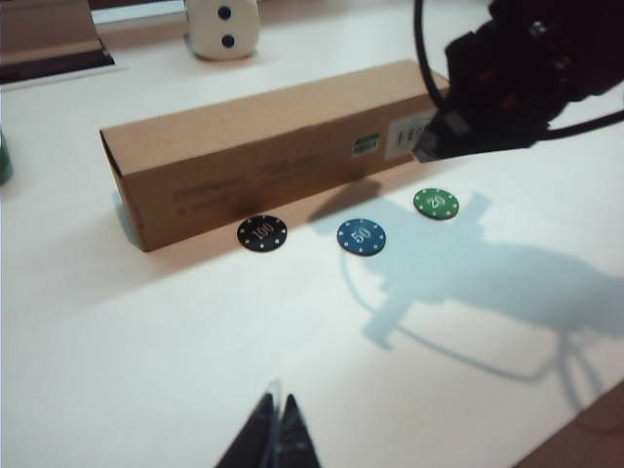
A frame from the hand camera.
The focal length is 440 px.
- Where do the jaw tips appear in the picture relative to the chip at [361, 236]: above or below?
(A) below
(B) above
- A
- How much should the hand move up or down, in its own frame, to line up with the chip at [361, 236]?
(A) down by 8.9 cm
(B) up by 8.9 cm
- A
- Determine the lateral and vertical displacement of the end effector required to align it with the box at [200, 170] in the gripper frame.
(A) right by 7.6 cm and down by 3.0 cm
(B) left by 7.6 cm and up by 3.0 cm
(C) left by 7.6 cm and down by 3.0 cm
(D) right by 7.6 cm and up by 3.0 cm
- C
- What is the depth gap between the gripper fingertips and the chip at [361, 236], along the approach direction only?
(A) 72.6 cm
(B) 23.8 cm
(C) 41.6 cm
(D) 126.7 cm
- B
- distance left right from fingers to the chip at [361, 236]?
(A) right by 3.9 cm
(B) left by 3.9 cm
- A
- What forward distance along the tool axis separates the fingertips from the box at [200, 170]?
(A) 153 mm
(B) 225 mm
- B
